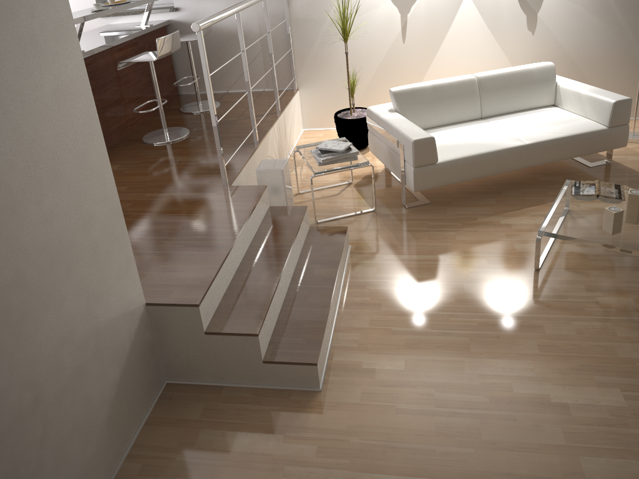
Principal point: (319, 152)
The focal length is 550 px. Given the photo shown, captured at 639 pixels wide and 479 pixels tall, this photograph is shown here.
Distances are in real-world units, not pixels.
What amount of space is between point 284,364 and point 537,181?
2622mm

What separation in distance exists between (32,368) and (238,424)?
0.95 m

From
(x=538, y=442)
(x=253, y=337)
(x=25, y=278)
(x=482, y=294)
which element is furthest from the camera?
(x=482, y=294)

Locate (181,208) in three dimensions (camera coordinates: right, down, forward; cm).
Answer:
(-83, 34, 329)

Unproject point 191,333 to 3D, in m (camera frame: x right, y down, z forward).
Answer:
(-0.58, 0.82, 2.46)

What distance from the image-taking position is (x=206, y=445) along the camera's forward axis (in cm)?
225

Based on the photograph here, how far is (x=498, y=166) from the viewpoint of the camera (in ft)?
12.8

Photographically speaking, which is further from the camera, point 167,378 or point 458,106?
point 458,106

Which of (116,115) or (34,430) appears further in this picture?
(116,115)

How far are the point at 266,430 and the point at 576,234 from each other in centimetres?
191

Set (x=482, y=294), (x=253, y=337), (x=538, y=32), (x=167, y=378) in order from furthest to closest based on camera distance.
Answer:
1. (x=538, y=32)
2. (x=482, y=294)
3. (x=167, y=378)
4. (x=253, y=337)

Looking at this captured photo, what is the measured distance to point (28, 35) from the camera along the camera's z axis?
1.75 metres

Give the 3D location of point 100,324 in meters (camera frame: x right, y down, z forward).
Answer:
(-0.84, 0.66, 2.09)

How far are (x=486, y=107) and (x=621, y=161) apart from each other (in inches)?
45.3

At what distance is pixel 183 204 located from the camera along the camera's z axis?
11.0ft

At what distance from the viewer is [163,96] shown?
17.8 feet

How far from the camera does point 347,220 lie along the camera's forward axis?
389 centimetres

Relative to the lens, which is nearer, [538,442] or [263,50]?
[538,442]

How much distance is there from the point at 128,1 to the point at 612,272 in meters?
4.09

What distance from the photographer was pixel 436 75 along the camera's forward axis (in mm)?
5351

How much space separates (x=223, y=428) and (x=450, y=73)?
13.0ft

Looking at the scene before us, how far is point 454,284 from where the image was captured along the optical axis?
3.09 m

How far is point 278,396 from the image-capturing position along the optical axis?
2.45 meters
